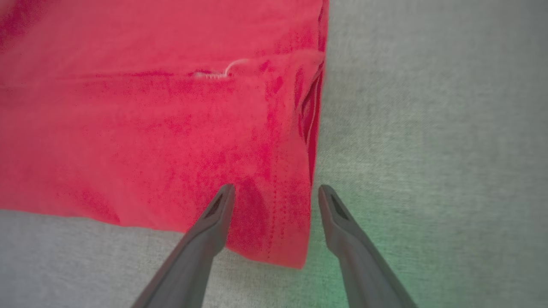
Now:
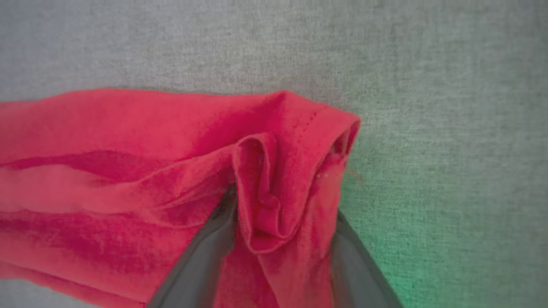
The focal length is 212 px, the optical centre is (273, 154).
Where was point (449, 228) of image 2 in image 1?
[409, 260]
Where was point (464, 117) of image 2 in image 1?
[418, 174]
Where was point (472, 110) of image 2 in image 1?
[423, 170]
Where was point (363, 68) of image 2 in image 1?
[347, 131]
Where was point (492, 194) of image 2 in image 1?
[440, 234]
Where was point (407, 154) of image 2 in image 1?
[377, 198]
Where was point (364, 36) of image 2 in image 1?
[348, 109]
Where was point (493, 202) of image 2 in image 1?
[441, 241]
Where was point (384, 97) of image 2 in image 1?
[361, 154]
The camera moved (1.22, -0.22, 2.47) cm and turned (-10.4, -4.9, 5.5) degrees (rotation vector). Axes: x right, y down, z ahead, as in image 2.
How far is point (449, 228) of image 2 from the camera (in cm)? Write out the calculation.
Same point in image 1: (409, 260)
Lens distortion: small
With the camera's turn undone = (409, 260) rotated by (10.4, 4.9, -5.5) degrees = (434, 206)
Parallax in y = 206 - 228 = -22 px
Pixels from centre = 206 - 154 = 52 px
Depth = (focal length * move down - pixels from centre * move ahead) / parallax = (212 * (-0.22) - 52 * 2.47) / (-22) = (-46.64 - 128.44) / (-22) = -175.08 / (-22) = 8.0 cm
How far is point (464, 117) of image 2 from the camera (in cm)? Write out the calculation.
Same point in image 1: (418, 174)
Lens distortion: too large to triangulate
Depth by eye ≈ 8.2 cm
